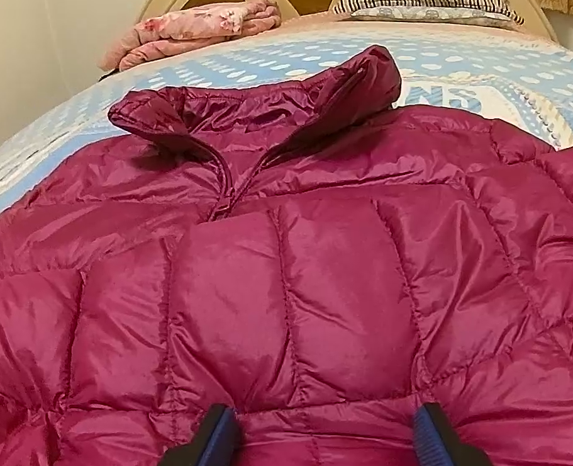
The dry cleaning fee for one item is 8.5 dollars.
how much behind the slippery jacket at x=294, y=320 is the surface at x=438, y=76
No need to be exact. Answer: approximately 12 in
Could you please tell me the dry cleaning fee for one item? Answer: 8.5 dollars
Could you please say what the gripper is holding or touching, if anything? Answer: It appears to be touching the magenta jacket, without clearly gripping it
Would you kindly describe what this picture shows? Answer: A shiny magenta quilted jacket with a raised collar lies on a bed with a light blue and white patterned cover, with folded pink bedding and a checked item behind it, and two gripper fingers at the bottom edge.
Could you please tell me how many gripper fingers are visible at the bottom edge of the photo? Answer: Two gripper fingers
